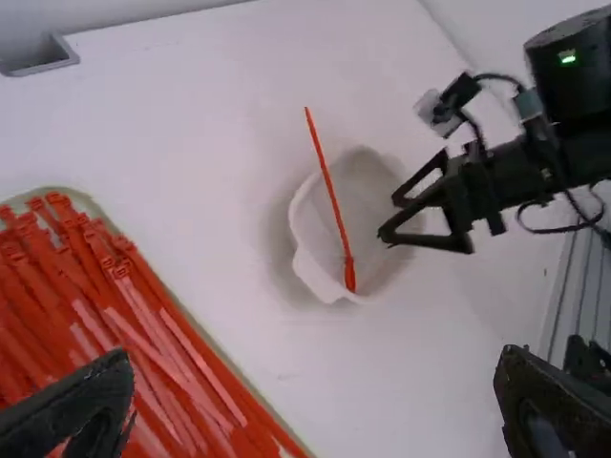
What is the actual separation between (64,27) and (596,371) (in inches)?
30.70

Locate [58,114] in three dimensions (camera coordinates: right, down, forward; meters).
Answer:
(-0.221, -0.102, 0.320)

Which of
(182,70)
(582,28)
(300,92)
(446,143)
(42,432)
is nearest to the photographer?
(42,432)

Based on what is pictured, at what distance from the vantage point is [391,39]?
704 millimetres

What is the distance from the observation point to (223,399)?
0.964ft

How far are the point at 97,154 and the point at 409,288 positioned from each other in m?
0.365

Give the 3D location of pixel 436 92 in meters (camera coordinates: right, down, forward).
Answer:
(0.103, -0.117, 0.309)

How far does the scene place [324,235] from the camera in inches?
16.61

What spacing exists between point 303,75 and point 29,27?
1.003ft

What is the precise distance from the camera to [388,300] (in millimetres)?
438

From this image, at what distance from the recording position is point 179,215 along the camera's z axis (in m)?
0.343

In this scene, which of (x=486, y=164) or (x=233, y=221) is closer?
(x=486, y=164)

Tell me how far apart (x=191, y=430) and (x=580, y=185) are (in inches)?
13.93

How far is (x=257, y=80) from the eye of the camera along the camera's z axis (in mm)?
467

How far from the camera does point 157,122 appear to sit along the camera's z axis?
368mm

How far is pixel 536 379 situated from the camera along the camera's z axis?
0.254 feet

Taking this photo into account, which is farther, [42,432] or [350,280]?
[350,280]

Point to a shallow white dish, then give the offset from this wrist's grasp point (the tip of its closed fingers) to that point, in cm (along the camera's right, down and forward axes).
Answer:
(298, 239), offset (-1.5, -2.8, 25.6)
